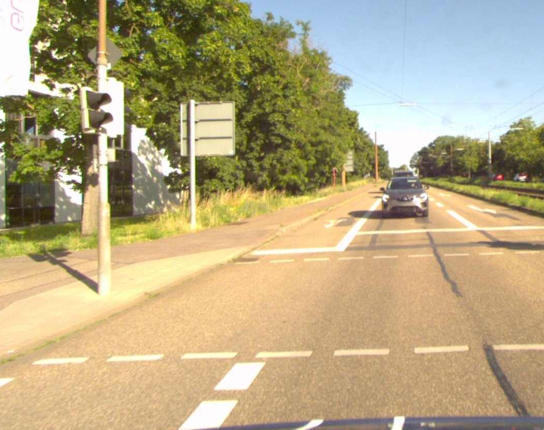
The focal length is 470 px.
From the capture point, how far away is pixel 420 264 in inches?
339

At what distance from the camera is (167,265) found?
34.8 feet

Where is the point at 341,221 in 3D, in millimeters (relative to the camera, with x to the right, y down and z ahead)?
(2824, 268, 18239)

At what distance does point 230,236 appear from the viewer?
14.8 m

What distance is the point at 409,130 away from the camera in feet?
213

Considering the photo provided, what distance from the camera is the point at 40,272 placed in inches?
420

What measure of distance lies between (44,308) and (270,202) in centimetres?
1815

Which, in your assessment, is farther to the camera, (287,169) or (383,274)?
(287,169)

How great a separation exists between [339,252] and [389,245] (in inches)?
51.6

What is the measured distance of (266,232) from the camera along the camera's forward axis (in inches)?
589

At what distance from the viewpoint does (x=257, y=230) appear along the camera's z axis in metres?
16.1

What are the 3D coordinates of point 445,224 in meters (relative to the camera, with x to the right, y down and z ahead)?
(5.94, 0.37, 15.02)

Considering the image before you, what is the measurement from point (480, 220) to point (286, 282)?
10.1 meters

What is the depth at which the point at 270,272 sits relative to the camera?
9.46 meters

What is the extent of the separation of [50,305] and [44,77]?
11291 mm

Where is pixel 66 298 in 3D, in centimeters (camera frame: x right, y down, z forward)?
(-290, 123, 827)

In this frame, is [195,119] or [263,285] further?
[195,119]

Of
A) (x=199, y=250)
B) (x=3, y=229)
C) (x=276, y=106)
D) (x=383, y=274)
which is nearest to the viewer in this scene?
(x=383, y=274)

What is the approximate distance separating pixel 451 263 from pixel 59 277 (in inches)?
283

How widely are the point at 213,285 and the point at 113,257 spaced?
13.6 feet

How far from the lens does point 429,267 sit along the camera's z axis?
827cm

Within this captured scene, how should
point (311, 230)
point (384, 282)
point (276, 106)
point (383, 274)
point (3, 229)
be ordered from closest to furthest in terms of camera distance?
point (384, 282) → point (383, 274) → point (311, 230) → point (276, 106) → point (3, 229)

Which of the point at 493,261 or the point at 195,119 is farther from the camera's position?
the point at 195,119
